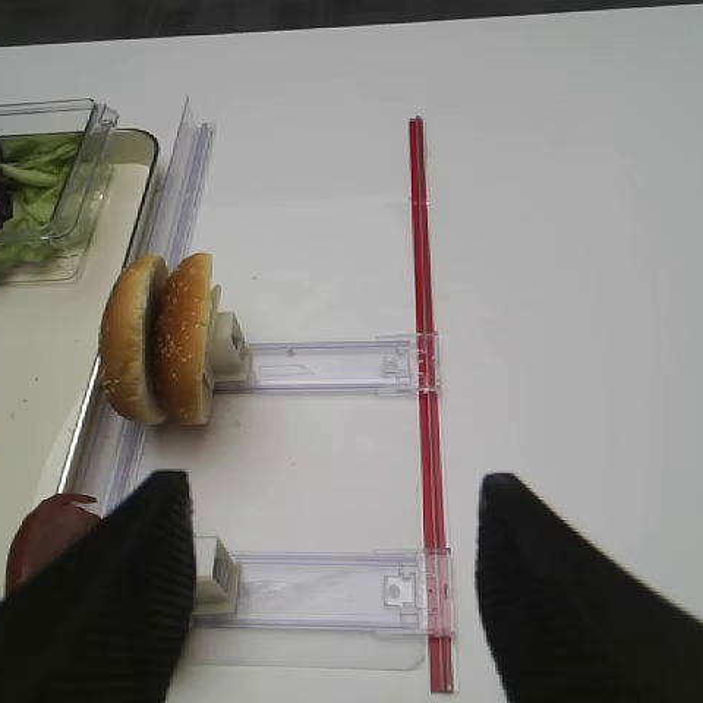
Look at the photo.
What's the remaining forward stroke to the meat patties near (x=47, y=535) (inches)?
6.0 inches
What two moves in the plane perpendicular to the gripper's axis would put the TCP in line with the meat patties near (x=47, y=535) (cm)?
12.1 centimeters to the left and 11.8 centimeters down
